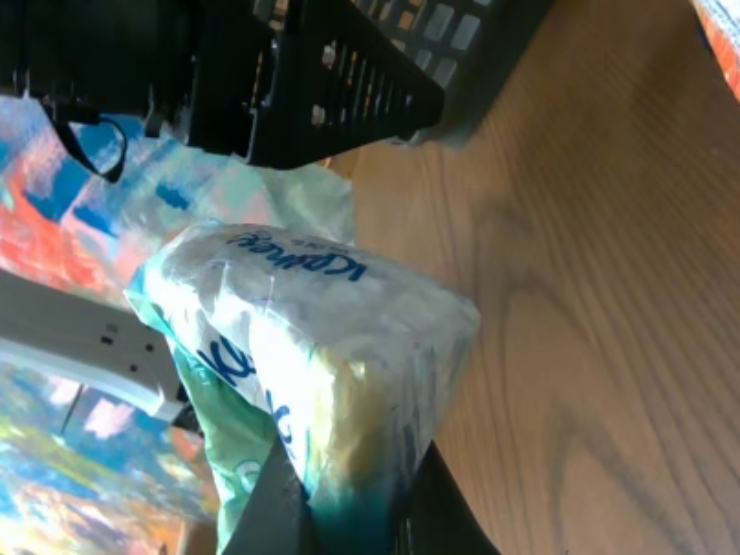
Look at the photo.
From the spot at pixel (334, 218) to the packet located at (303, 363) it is 98 cm.
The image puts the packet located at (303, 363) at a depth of 8 cm.
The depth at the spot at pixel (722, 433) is 21 cm.
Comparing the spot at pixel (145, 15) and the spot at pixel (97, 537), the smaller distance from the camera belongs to the spot at pixel (145, 15).
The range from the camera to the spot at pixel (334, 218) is 106 cm.
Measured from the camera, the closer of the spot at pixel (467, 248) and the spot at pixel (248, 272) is the spot at pixel (248, 272).
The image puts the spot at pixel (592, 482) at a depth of 27 cm.
